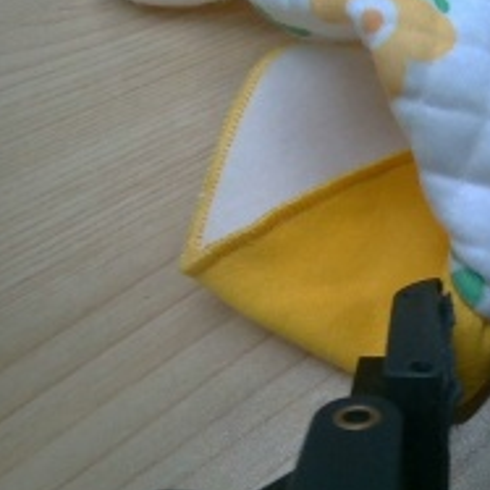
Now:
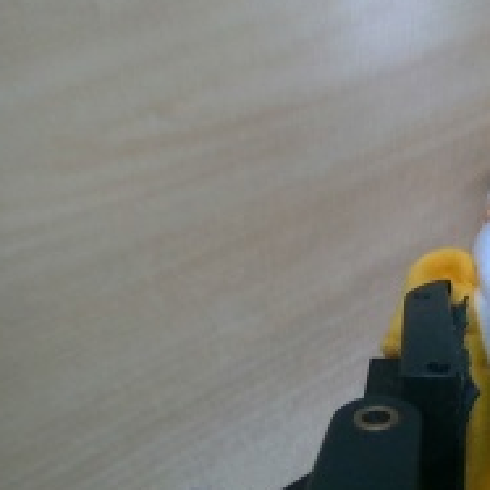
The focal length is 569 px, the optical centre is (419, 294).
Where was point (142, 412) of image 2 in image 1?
[112, 184]
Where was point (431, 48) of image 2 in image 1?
out of view
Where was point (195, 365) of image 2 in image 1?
[155, 150]
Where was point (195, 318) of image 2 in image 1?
[156, 118]
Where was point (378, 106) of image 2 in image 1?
out of view
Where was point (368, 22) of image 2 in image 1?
out of view
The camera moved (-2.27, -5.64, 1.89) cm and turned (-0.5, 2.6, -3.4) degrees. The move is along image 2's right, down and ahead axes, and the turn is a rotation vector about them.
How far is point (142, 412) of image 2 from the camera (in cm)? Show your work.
Same point in image 1: (112, 184)
Lens distortion: small
Without the rotation = (112, 184) rotated by (0.5, -2.6, 3.4) degrees = (85, 157)
Disparity in y = 157 - 412 = -255 px
Pixels from centre = 157 - 294 = -137 px
Depth = (focal length · move down - pixels from centre · move ahead) / disparity = (569 · (-5.64) - (-137) · 1.89) / (-255) = (-3209.16 - (-258.93)) / (-255) = -2950.23 / (-255) = 11.6 cm
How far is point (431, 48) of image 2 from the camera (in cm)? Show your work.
Same point in image 1: out of view, so can't triangulate
Depth ≈ 16.4 cm
